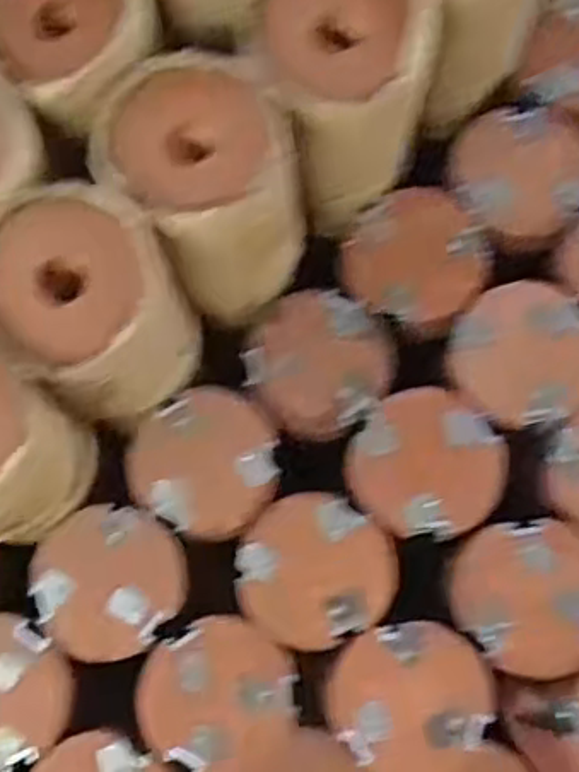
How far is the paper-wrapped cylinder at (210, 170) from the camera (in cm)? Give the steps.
Edge pixels: (125, 75), (291, 283)
True span ≈ 13.3 cm
Apparent span = √((291 - 125)² + (283 - 75)²) = 266 px
Focal length ≈ 960 px
Distance from the camera = focal length · true span / apparent span = 960 · 13.3 / 266 = 48.0 cm
